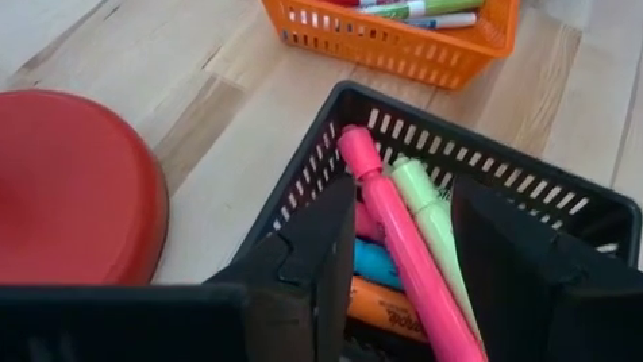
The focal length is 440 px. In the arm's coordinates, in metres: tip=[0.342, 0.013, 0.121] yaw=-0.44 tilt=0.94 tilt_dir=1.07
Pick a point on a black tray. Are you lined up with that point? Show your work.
Black tray: pixel (607, 207)
Spot straight below the gripper: (371, 298)
Error right in the image ~ 0.109 m
Error up in the image ~ 0.035 m
Image right, in the arm's axes = (cos(yaw), sin(yaw)) = (cos(-0.44), sin(-0.44)) = (0.905, -0.426)
Image up, in the arm's axes = (-sin(yaw), cos(yaw)) = (0.426, 0.905)
Move = error right * image right + error up * image up = 0.109 * (0.905, -0.426) + 0.035 * (0.426, 0.905) = (0.114, -0.015) m
Goal = tip + move = (0.342, 0.013) + (0.114, -0.015) = (0.456, -0.002) m
Length of the move = sqrt(0.114**2 + (-0.015)**2) = 0.115 m
Lined up (within 0.02 m)? 0.115 >= 0.02, so no
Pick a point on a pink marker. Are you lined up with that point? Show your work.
Pink marker: pixel (396, 241)
Spot straight below the gripper: (371, 298)
Error right in the image ~ 0.010 m
Error up in the image ~ 0.021 m
Image right, in the arm's axes = (cos(yaw), sin(yaw)) = (cos(-0.44), sin(-0.44)) = (0.905, -0.426)
Image up, in the arm's axes = (-sin(yaw), cos(yaw)) = (0.426, 0.905)
Move = error right * image right + error up * image up = 0.010 * (0.905, -0.426) + 0.021 * (0.426, 0.905) = (0.018, 0.015) m
Goal = tip + move = (0.342, 0.013) + (0.018, 0.015) = (0.360, 0.028) m
Length of the move = sqrt(0.018**2 + 0.015**2) = 0.023 m
Lined up (within 0.02 m)? 0.023 >= 0.02, so no
